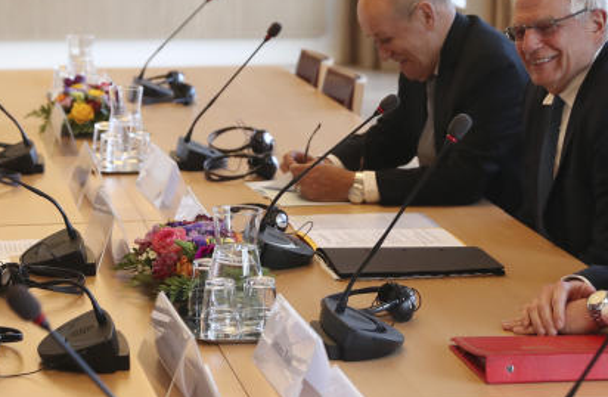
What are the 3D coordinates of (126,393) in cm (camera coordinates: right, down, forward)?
(-27, 29, 216)

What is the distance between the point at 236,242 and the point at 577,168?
1.25 meters

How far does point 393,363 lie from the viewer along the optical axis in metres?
2.33

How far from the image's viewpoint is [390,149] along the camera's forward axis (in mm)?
4432

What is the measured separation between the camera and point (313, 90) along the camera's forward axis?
551cm

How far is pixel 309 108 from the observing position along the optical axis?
5.04m

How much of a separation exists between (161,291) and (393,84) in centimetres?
725

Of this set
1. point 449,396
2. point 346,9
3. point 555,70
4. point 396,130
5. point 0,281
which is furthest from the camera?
point 346,9

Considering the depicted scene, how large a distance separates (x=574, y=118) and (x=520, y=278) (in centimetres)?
72

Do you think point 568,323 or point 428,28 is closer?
point 568,323

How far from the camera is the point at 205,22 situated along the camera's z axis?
34.1 ft

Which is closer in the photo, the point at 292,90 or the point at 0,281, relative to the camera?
the point at 0,281

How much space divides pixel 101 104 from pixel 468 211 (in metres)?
1.41

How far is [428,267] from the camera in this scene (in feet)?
9.45

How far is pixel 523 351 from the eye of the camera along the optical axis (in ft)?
7.48

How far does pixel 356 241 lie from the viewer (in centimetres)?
307

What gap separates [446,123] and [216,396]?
7.66ft

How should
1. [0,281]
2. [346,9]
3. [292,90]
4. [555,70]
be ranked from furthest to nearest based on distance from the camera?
[346,9], [292,90], [555,70], [0,281]

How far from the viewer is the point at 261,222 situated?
307 cm

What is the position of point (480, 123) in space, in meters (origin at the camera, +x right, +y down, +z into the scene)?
(0.47, -0.20, 3.87)

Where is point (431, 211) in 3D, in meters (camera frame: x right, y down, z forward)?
(0.31, 0.03, 3.50)

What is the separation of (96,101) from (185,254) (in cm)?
193
